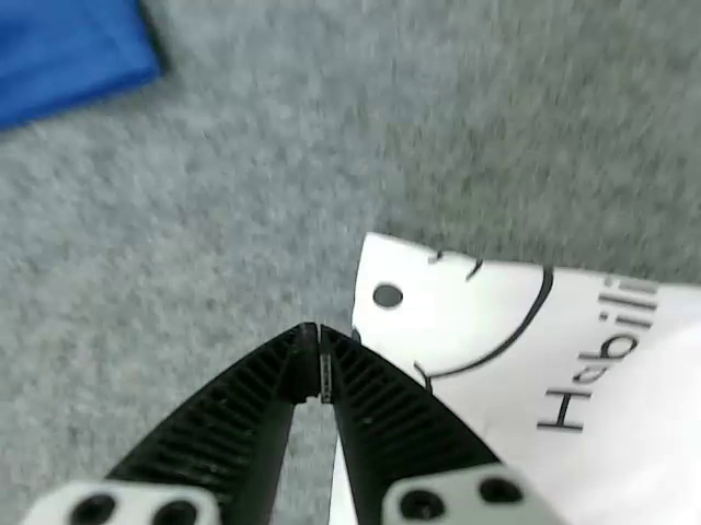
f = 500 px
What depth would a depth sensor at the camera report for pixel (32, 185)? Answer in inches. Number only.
6.9

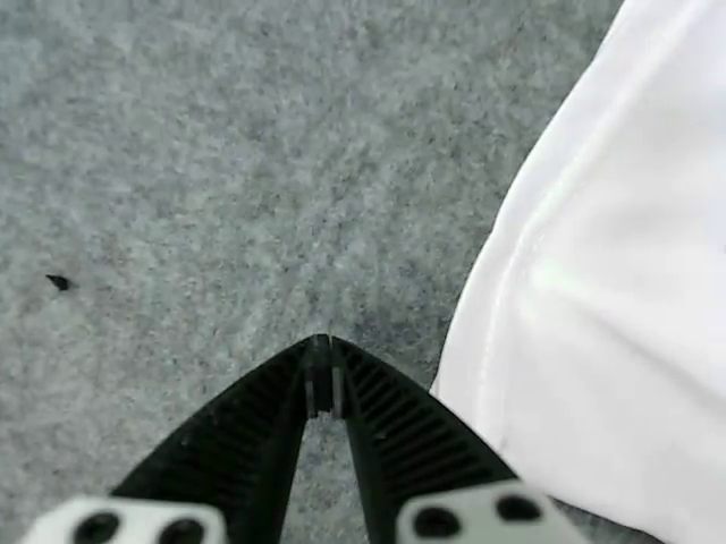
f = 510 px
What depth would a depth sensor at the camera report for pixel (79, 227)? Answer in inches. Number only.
5.6

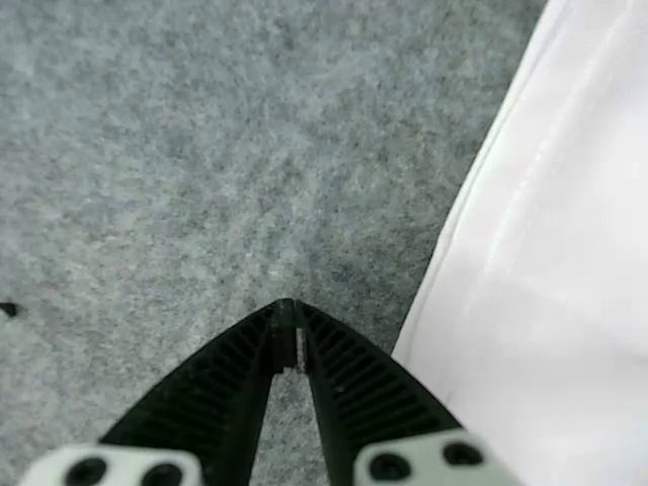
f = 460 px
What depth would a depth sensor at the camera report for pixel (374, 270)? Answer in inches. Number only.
5.1

